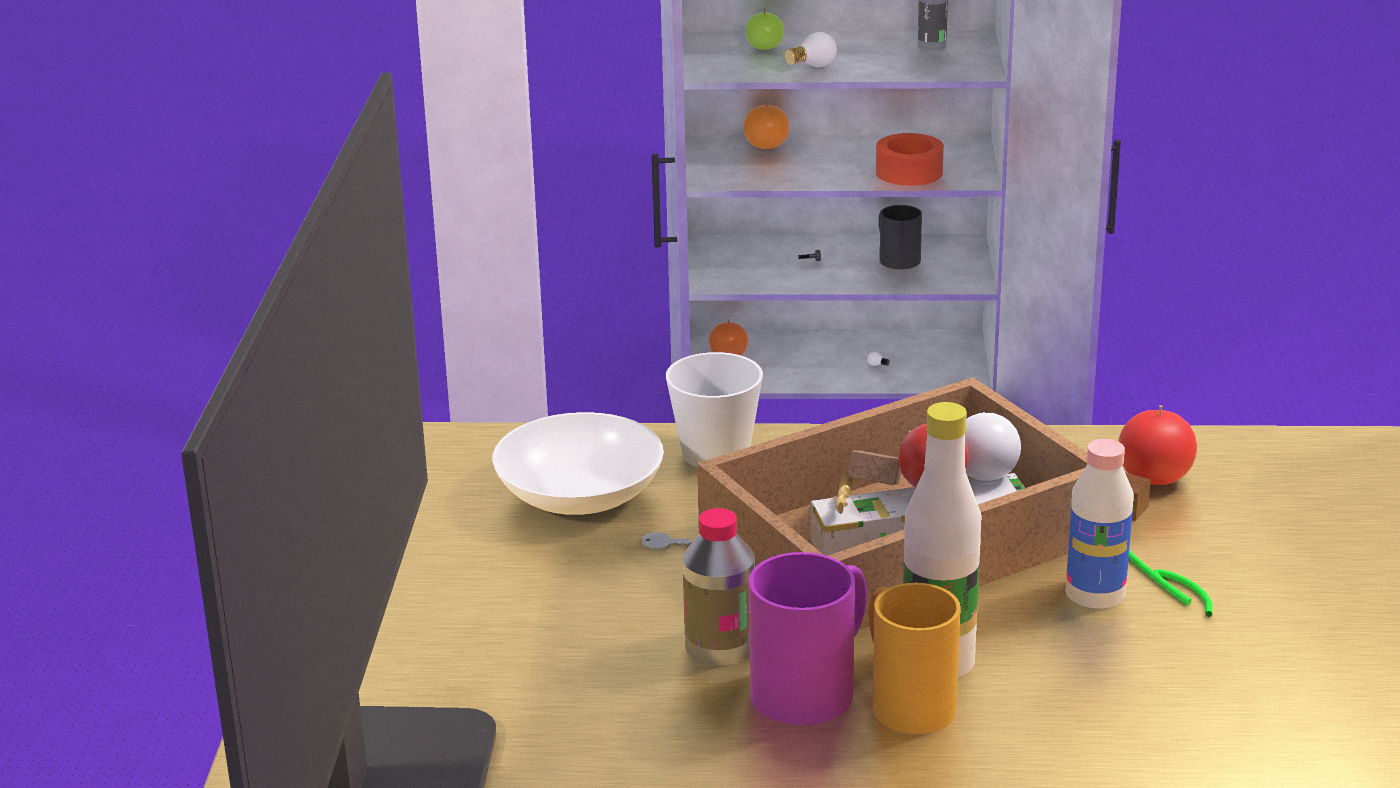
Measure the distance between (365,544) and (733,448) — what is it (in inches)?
21.31

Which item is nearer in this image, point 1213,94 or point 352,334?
point 352,334

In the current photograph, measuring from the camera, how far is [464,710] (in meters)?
1.794

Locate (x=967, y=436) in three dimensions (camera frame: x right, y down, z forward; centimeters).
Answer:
(23.5, 3.7, 199.7)

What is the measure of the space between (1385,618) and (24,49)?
4.368m

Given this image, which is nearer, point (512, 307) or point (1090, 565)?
point (1090, 565)

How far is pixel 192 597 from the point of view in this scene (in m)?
3.366

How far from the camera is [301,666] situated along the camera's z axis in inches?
58.00

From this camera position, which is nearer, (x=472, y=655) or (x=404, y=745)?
(x=404, y=745)

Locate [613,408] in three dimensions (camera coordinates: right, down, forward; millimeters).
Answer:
(-147, 25, 3855)

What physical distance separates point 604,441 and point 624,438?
0.021 meters

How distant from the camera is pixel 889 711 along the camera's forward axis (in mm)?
1771

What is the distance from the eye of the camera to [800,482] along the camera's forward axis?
80.98 inches

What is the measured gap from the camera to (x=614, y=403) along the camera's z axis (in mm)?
3871

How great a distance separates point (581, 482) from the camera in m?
2.115

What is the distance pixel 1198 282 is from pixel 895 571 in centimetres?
249.7

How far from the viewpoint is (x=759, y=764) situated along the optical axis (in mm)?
1742

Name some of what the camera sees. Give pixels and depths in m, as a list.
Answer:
- key [661, 541]: 2.022 m
- box [874, 467]: 1.998 m
